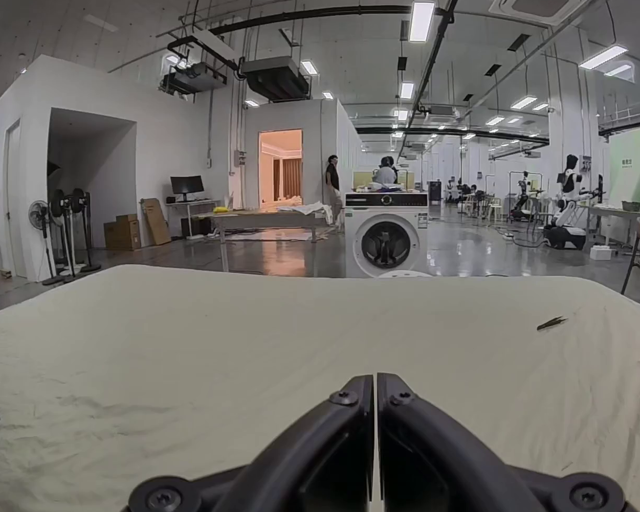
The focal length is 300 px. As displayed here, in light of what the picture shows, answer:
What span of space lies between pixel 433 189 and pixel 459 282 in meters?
6.916

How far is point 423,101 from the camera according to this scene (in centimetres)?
718.9

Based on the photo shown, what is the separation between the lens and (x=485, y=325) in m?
0.573

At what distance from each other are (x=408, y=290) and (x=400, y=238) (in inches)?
53.42

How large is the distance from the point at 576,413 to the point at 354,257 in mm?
1896

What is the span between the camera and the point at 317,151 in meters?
6.894

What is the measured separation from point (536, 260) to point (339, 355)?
3829 mm

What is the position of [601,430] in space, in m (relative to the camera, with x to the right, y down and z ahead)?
(0.345, 0.237, 0.216)

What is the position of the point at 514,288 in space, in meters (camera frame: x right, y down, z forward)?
(0.595, 0.105, 0.780)

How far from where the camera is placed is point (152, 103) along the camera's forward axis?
5.001 meters

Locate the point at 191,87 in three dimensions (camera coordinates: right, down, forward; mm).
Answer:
(-3074, -3699, 5756)

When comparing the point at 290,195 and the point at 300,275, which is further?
the point at 290,195

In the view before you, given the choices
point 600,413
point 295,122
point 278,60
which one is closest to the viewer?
point 600,413

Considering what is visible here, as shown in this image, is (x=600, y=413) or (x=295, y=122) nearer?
(x=600, y=413)

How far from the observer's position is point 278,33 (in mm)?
6435

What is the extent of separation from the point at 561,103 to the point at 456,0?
406.9cm

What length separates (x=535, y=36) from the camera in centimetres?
487.9

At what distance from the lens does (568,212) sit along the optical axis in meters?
3.567

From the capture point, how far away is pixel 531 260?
3.189m

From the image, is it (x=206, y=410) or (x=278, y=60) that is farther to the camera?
(x=278, y=60)

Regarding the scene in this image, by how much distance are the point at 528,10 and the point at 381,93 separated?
5590 mm

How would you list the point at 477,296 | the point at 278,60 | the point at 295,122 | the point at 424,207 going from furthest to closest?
the point at 295,122 > the point at 278,60 > the point at 424,207 > the point at 477,296

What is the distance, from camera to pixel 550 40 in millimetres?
3699
